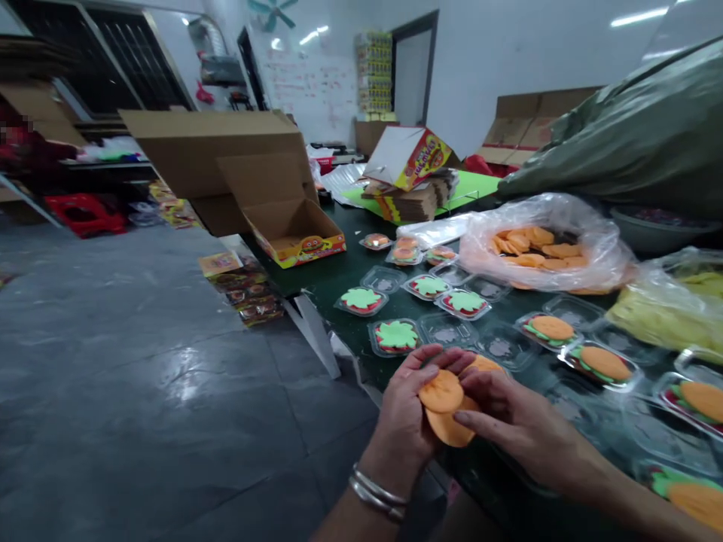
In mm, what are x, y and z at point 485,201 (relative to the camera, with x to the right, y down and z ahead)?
(534, -396, 1001)

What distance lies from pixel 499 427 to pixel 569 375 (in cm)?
22.6

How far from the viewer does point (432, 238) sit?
73.2cm

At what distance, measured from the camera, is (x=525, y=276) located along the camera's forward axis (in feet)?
1.554

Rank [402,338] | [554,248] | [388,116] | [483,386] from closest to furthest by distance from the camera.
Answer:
[483,386], [402,338], [554,248], [388,116]

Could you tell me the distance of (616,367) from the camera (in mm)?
309

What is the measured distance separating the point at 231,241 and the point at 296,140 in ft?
3.946

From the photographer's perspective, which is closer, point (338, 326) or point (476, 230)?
point (338, 326)

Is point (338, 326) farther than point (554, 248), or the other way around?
point (554, 248)

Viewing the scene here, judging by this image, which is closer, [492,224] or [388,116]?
[492,224]

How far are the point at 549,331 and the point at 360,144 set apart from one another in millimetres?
3749

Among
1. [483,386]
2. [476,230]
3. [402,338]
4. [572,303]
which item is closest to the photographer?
[483,386]

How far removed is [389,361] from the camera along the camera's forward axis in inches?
14.53

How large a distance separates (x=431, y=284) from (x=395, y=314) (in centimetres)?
11.9

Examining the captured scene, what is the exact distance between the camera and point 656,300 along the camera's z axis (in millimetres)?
379

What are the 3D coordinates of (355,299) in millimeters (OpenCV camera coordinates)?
(-12, 76, 476)

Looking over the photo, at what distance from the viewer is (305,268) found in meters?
0.681

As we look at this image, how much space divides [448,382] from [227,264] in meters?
1.202

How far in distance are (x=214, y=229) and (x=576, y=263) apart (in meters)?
1.072

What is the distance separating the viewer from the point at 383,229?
120.0cm

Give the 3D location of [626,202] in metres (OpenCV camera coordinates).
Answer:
(0.903, -0.309, 0.747)

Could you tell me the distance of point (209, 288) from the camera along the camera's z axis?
1.694 metres

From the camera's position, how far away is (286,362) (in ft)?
3.892
